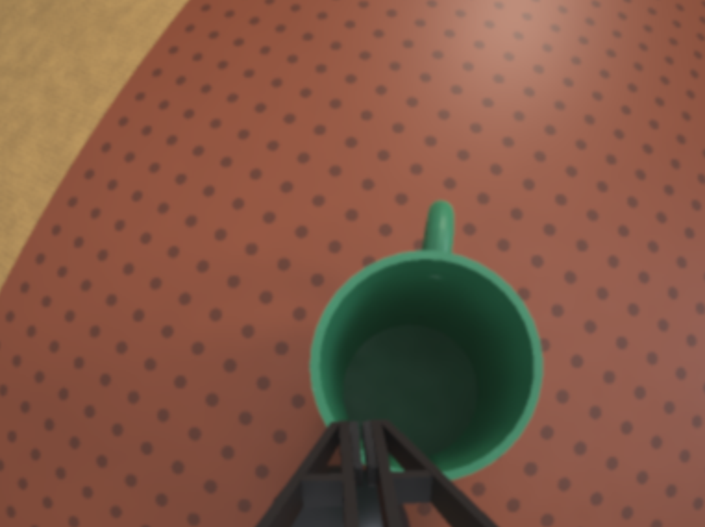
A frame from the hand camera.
Question: What distance is pixel [15, 217] from the camera at?
Answer: Approx. 120.7cm.

Question: Say the depth of pixel [296, 24].
Answer: Approx. 35.9cm.

Question: Give me the range from the camera to pixel [330, 176].
Answer: Approx. 32.3cm.

Question: how far away is the mug located at [430, 354] from the camera in this shot
Answer: Approx. 28.5cm.

Question: Estimate the camera's range to pixel [102, 73].
Answer: Approx. 131.6cm.

Question: I'm checking: pixel [517, 424] further than 8cm from the camera?
Answer: Yes.

Question: Report the point-to-point distance between the mug located at [430, 354] and pixel [163, 324].
Answer: Approx. 14.6cm.

Question: Report the point-to-point distance between pixel [102, 73] and pixel [517, 424].
Answer: Approx. 144.9cm.

